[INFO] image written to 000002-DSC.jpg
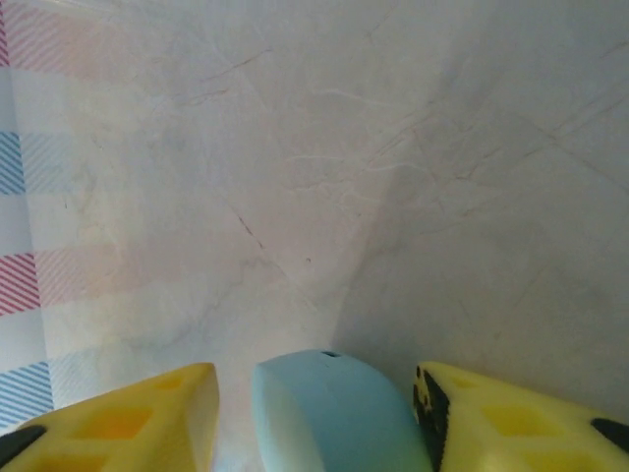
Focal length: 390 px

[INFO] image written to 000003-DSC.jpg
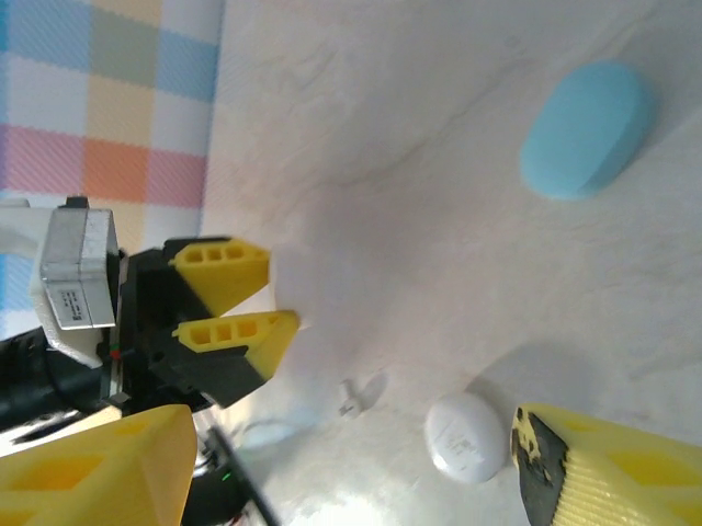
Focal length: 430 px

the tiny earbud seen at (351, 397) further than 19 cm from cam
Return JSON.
{"result": true}
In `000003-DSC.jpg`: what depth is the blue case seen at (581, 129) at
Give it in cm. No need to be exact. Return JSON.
{"result_cm": 18}
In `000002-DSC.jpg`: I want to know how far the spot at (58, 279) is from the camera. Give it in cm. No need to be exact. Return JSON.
{"result_cm": 42}
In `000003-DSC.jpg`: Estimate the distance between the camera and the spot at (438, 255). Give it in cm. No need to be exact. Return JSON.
{"result_cm": 28}
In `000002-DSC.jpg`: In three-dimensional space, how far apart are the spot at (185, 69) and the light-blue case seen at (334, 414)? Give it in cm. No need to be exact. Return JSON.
{"result_cm": 15}
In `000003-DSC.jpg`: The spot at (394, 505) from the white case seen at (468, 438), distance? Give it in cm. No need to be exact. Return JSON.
{"result_cm": 11}
